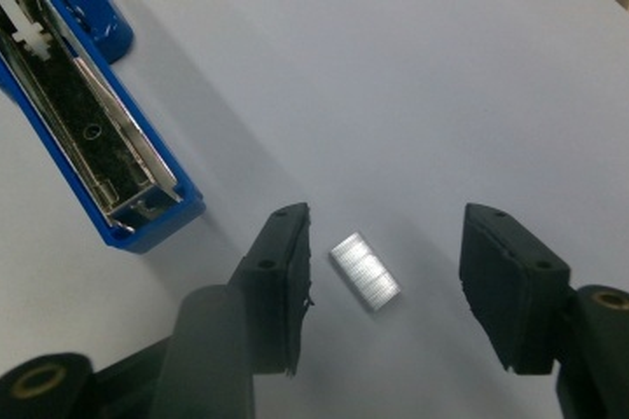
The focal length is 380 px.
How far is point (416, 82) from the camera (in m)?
0.15
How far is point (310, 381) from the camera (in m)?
0.12
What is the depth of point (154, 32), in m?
0.15
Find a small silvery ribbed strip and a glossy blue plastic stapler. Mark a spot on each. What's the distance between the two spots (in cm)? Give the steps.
Small silvery ribbed strip: at (359, 264), depth: about 12.5 cm
Glossy blue plastic stapler: at (53, 39), depth: about 11.0 cm
Difference across the image: about 11.2 cm
Depth difference = 12.5 - 11.0 = 1.5 cm
Straight-line distance = sqrt(difference across the image^2 + depth difference^2) = sqrt(11.2^2 + 1.5^2) = 11.3 cm
